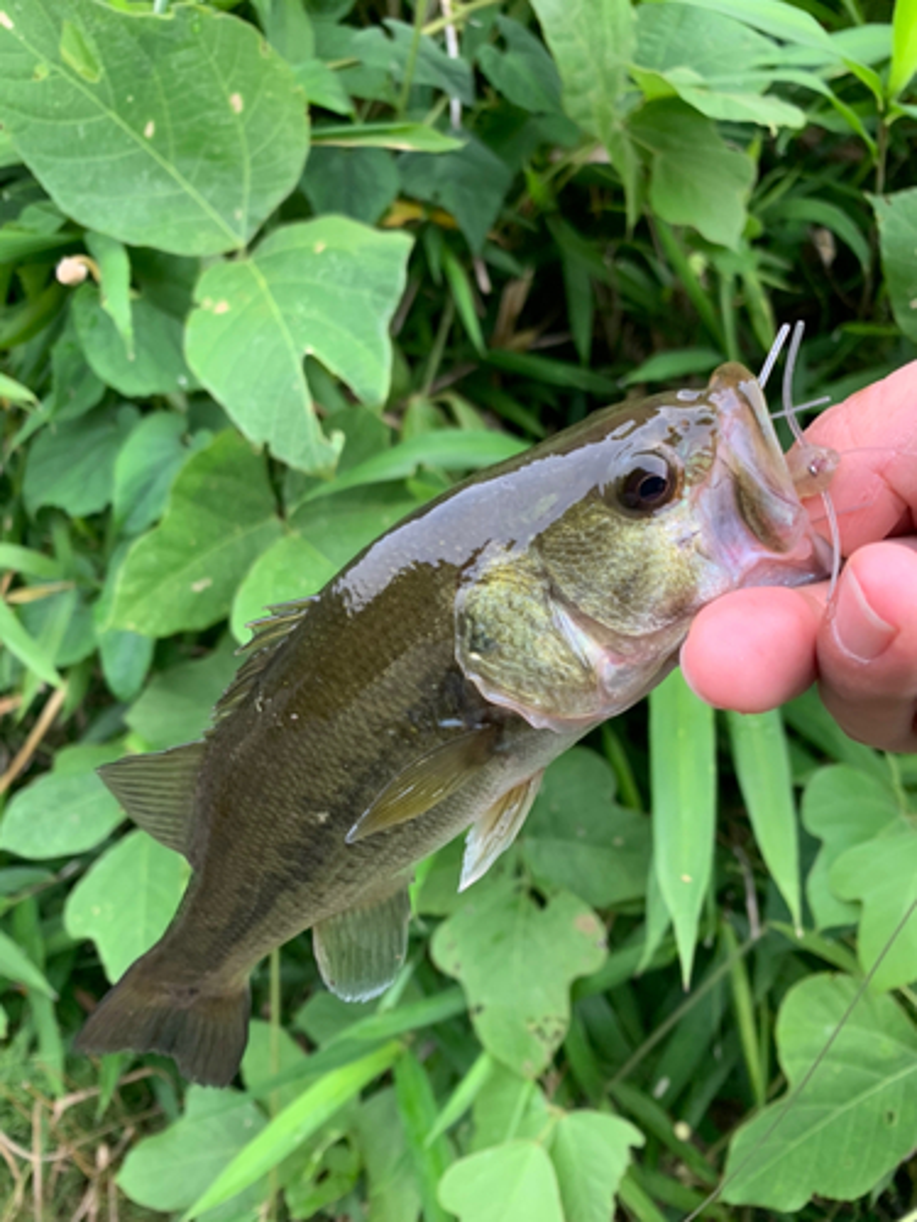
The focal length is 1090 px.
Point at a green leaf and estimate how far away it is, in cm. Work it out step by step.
Location: (683, 805)
Edge pixels: (678, 670), (685, 986)
Apparent size = √((685 − 678)² + (986 − 670)²) = 316 px
Physical size ≈ 7.5 cm
Depth = focal length × physical size ÷ apparent size = 1090 × 7.5 ÷ 316 = 25.9 cm
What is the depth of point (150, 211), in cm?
24.3
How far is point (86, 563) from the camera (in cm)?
31.8
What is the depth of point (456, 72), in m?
0.275
